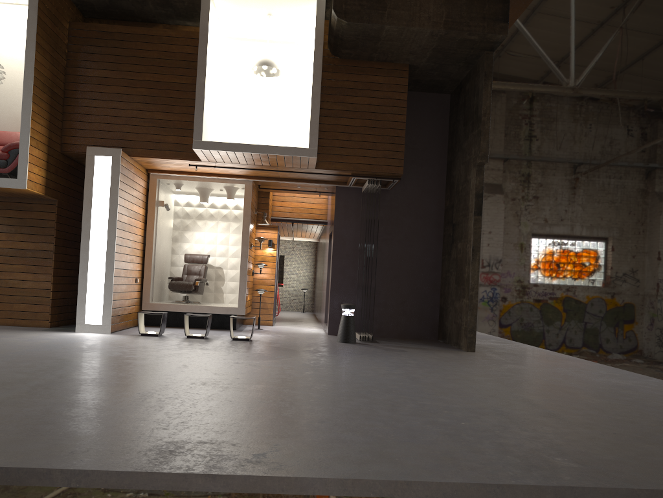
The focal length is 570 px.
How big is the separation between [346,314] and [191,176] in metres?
4.14

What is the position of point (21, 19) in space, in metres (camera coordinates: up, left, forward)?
(4.49, 5.41, 9.99)

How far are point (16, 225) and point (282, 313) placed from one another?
33.0ft

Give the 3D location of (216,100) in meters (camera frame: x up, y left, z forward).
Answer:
(3.23, 2.10, 10.45)

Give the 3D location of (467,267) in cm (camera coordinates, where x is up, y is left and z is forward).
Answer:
(18, -237, 1002)

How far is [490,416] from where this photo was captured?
469cm

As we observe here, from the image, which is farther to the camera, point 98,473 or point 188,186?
point 188,186

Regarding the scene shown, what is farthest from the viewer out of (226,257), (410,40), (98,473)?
(226,257)

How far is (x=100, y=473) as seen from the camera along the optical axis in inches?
114

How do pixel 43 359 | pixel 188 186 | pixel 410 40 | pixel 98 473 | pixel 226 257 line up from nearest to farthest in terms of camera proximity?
1. pixel 98 473
2. pixel 43 359
3. pixel 410 40
4. pixel 188 186
5. pixel 226 257

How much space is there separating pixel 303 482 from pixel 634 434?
110 inches

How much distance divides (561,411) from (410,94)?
27.4ft

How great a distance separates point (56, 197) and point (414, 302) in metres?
6.98

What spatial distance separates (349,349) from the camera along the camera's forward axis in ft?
30.2

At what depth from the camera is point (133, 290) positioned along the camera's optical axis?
10.7 meters

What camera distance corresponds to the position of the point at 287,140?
11003mm

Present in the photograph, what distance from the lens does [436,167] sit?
11813 mm

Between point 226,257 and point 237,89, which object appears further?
point 226,257

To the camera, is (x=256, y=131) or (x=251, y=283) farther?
(x=251, y=283)

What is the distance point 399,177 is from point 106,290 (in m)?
5.47

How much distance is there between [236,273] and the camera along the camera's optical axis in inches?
514

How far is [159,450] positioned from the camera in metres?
3.29

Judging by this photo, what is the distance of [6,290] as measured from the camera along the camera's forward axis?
9892 millimetres
